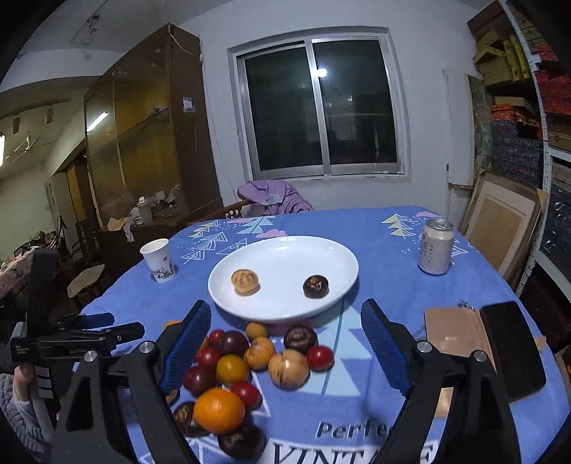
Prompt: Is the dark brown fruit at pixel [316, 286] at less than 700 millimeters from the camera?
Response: yes

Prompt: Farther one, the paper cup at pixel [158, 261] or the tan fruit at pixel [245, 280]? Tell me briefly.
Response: the paper cup

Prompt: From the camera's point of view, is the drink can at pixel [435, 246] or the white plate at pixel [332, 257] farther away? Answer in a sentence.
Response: The white plate is farther.

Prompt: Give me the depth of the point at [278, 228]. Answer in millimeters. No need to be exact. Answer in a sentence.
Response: The camera is 624 millimeters from the point at [278, 228].

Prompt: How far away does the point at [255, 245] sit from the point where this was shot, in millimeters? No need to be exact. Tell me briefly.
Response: Estimated at 477 millimeters.

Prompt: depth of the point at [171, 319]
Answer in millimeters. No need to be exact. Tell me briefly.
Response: Estimated at 325 millimeters.

